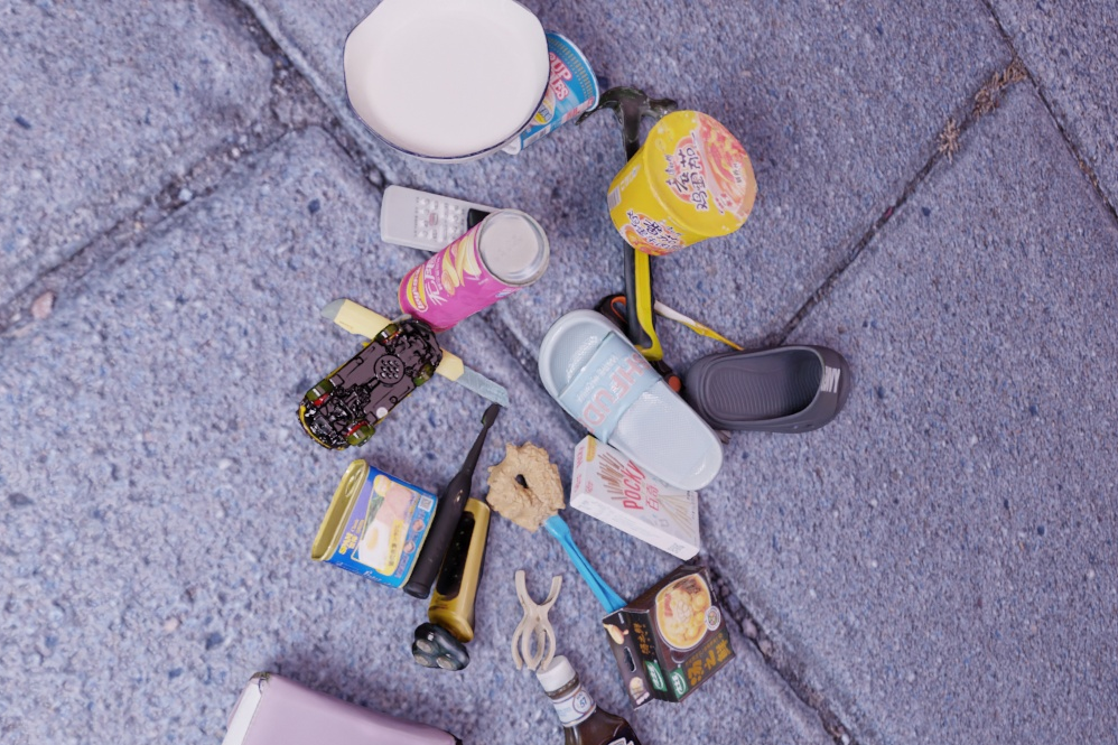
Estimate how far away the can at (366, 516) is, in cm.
97.0
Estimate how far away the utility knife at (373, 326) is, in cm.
103.2
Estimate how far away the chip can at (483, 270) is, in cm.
96.4
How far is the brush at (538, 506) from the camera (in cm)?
108.4
